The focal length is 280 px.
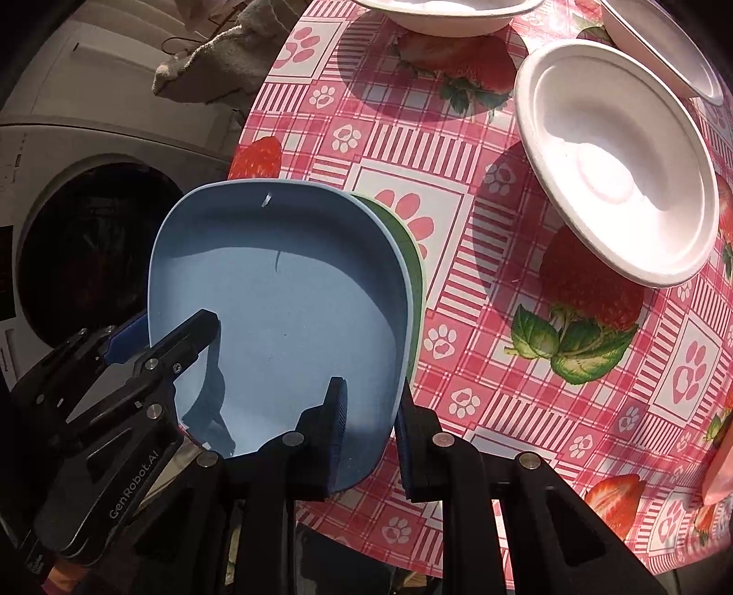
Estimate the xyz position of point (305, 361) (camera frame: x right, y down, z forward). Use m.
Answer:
(-0.029, 0.023, 0.128)

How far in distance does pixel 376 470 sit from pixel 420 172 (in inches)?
6.68

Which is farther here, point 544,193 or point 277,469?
point 544,193

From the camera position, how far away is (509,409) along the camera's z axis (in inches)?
5.37

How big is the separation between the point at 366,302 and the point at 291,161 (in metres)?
0.102

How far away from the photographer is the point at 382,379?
0.115 metres

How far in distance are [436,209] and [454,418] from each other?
0.371 feet

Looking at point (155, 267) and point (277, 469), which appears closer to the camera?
point (277, 469)

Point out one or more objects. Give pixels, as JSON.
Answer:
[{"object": "green plate", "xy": [412, 261]}]

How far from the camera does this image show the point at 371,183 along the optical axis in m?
0.141

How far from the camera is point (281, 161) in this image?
149 millimetres

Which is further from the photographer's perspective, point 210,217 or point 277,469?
point 210,217

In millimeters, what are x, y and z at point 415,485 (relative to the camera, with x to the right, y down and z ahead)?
(12, 46, 65)

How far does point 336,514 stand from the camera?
0.424 feet

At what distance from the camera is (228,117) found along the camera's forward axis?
688mm

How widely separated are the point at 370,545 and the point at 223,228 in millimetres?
183

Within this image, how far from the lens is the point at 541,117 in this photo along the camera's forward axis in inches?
3.50

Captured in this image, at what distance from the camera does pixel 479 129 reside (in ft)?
0.385
